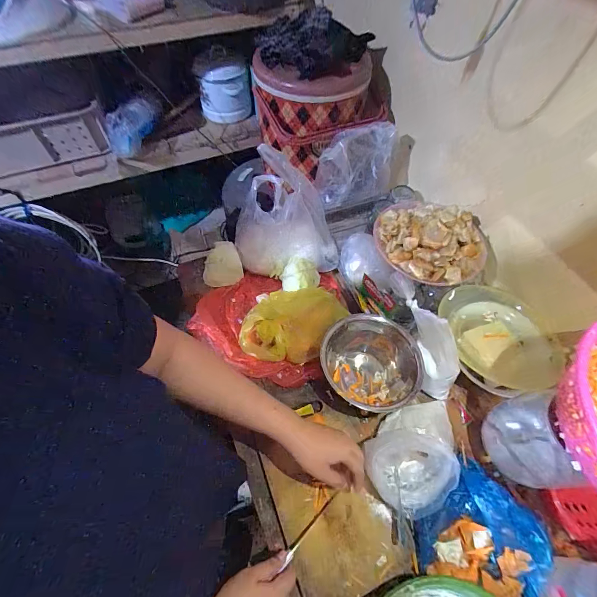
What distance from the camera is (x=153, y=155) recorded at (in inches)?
44.21

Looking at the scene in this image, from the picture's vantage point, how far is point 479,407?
0.61 m

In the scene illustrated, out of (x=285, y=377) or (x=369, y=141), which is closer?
(x=285, y=377)

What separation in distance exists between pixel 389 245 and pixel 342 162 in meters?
0.25

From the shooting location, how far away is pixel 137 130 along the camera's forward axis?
42.87 inches

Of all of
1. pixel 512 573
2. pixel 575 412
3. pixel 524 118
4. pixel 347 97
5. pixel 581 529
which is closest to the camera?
pixel 575 412

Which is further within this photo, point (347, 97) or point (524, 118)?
point (347, 97)

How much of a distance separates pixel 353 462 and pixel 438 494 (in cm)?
14.5

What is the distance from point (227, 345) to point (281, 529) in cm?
31.4

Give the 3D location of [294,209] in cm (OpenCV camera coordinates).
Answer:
(-0.8, -17.0, 61.6)

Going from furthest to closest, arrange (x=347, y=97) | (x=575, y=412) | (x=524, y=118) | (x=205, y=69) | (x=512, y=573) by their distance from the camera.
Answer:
1. (x=205, y=69)
2. (x=347, y=97)
3. (x=524, y=118)
4. (x=512, y=573)
5. (x=575, y=412)

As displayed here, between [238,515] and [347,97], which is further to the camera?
[347,97]

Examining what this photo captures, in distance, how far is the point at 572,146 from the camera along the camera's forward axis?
512 millimetres

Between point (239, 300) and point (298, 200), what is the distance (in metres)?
0.24

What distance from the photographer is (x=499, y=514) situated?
1.469ft

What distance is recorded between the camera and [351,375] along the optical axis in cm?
61.4

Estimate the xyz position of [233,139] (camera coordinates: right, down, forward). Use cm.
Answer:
(-22.9, -55.8, 113.4)

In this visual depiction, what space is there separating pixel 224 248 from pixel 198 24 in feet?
2.46

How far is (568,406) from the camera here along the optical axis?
14.51 inches

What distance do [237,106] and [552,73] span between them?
882mm

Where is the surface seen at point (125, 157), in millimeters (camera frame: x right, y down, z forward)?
(-586, -475, 1089)

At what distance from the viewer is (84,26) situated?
3.048 ft

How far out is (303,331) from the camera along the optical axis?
610mm
